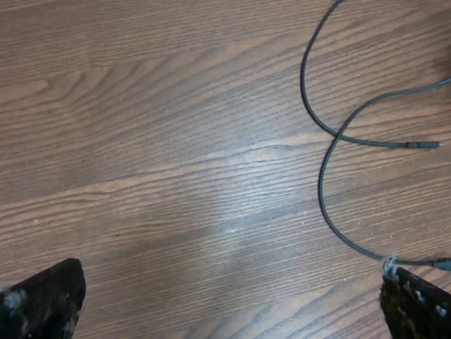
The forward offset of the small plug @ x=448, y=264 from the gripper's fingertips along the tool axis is 17.6 centimeters.
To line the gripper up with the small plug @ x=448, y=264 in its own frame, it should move 22.6 centimeters right and 16.0 centimeters down.
